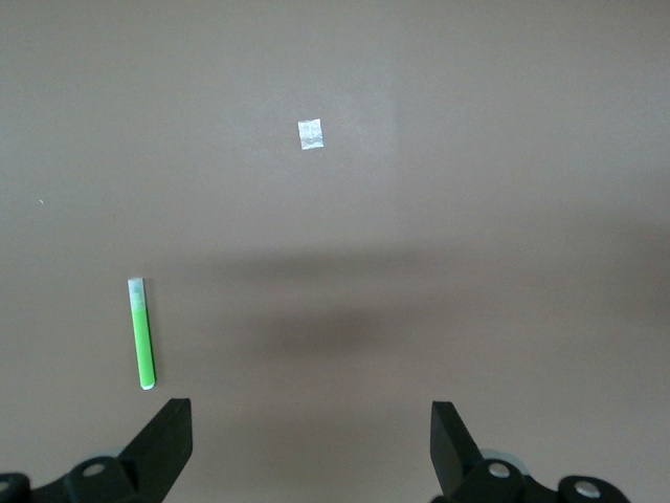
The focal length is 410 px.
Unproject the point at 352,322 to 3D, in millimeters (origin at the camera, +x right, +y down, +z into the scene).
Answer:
(16, 77, 471)

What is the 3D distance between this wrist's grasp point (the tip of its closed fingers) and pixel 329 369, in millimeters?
325

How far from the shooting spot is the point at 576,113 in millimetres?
436

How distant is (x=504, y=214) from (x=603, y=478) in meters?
0.364

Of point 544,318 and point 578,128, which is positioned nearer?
point 578,128

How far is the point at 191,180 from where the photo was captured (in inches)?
17.34

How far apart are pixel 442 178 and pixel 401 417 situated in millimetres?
288

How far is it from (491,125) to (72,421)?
0.597m

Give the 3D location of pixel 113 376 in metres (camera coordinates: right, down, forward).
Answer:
(-0.266, 0.143, 0.477)

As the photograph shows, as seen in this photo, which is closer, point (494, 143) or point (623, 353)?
point (494, 143)

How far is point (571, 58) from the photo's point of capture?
1.398ft

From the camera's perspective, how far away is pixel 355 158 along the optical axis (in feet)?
1.443

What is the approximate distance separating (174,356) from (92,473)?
40.0 cm

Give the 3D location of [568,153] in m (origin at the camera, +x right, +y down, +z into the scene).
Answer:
(0.254, -0.113, 0.443)

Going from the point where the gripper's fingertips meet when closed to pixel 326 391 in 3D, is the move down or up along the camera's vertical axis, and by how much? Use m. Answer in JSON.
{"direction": "down", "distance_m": 0.100}

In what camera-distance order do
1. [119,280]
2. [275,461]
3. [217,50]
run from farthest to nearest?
[275,461] > [119,280] > [217,50]

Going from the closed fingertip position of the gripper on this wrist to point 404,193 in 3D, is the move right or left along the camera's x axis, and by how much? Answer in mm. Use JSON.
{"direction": "right", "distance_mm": 83}

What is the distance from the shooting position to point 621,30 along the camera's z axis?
423 mm

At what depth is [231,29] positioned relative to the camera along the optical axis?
16.32 inches

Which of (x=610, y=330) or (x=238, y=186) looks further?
(x=610, y=330)

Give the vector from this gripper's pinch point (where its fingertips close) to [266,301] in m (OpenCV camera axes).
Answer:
(-0.072, -0.011, 0.301)

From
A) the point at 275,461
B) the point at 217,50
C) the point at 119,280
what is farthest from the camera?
the point at 275,461

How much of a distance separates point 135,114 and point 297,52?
184mm

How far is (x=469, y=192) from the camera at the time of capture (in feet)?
1.471

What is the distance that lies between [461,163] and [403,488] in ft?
1.327

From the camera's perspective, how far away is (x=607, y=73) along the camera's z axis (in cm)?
43.0

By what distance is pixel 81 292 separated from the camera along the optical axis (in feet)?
1.505
